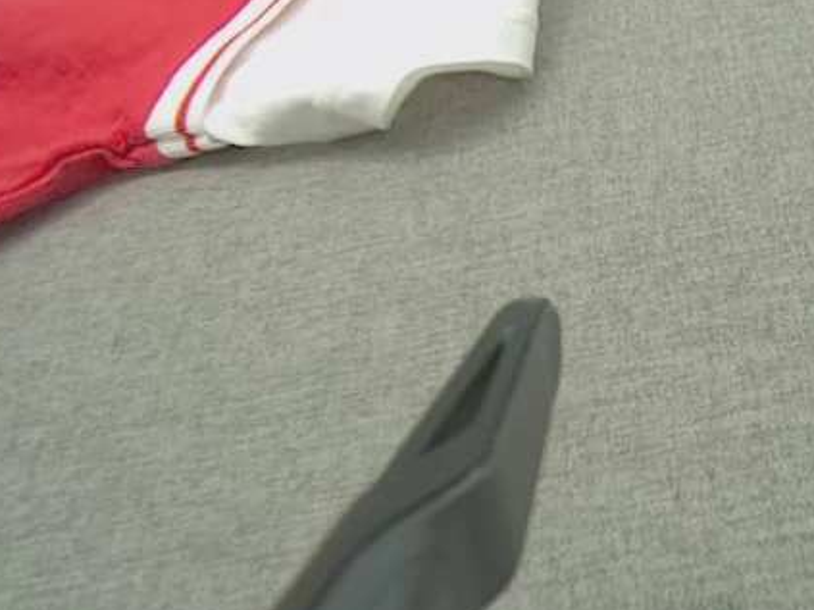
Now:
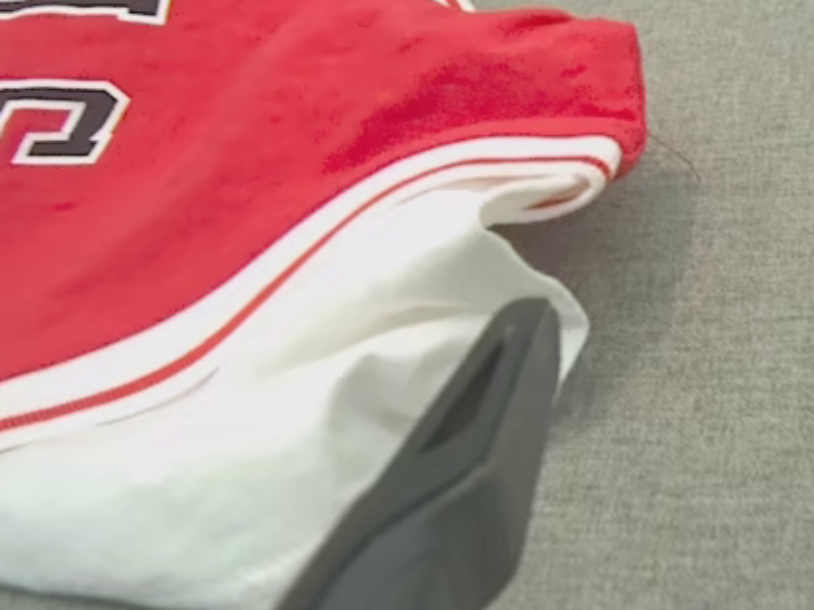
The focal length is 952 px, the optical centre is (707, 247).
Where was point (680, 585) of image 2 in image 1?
[232, 468]
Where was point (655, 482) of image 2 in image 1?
[221, 396]
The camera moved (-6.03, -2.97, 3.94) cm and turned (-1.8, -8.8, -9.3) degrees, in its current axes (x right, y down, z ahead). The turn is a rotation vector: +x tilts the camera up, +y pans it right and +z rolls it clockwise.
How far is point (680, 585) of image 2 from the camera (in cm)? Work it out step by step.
In image 1: (232, 468)
Lens distortion: small
Without the rotation = (232, 468) rotated by (1.8, 8.8, 9.3) degrees = (380, 361)
Shift in x = 380 - 680 = -300 px
Pixels from centre = 380 - 707 = -327 px
Depth = (focal length * move right - pixels from centre * move ahead) / shift = (952 * (-6.03) - (-327) * 3.94) / (-300) = (-5740.56 - (-1288.38)) / (-300) = -4452.18 / (-300) = 14.8 cm
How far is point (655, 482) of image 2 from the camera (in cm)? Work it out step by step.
In image 1: (221, 396)
Lens distortion: small
Without the rotation = (221, 396) rotated by (1.8, 8.8, 9.3) degrees = (380, 293)
Shift in x = 380 - 655 = -275 px
Pixels from centre = 380 - 707 = -327 px
Depth = (focal length * move right - pixels from centre * move ahead) / shift = (952 * (-6.03) - (-327) * 3.94) / (-275) = (-5740.56 - (-1288.38)) / (-275) = -4452.18 / (-275) = 16.2 cm
